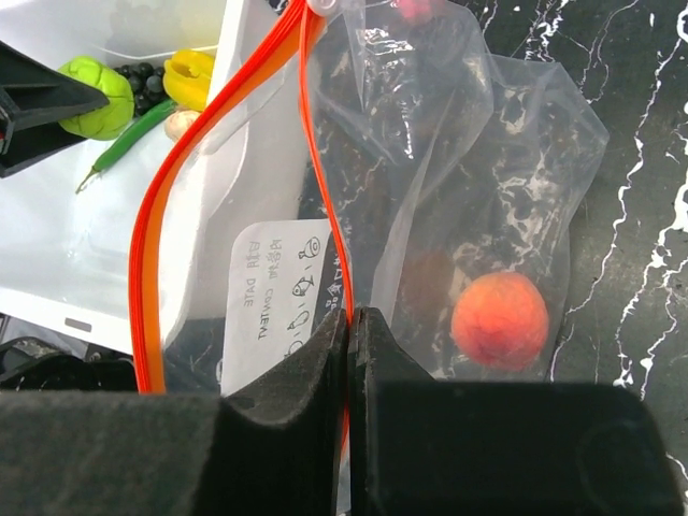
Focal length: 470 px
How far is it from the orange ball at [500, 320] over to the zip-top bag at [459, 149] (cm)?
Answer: They're about 13.8 cm apart.
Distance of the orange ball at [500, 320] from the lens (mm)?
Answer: Around 335 mm.
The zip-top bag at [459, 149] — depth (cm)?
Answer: About 36.6 cm.
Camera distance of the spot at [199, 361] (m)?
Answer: 0.497 m.
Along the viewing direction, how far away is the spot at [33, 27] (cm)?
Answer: 54.2 cm from the camera.
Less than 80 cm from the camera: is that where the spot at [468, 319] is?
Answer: Yes
